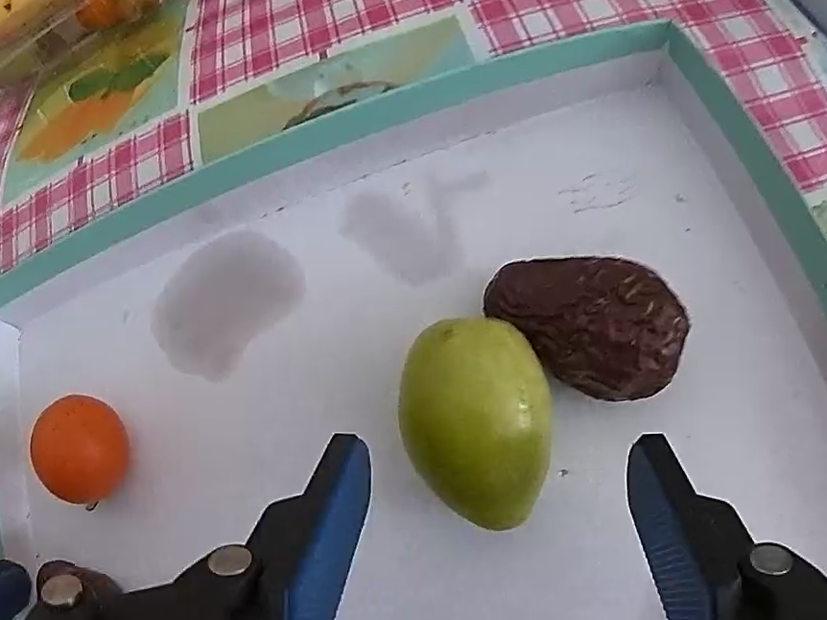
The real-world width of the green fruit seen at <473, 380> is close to 3.6 cm.
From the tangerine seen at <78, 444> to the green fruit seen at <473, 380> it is 12.4 cm.
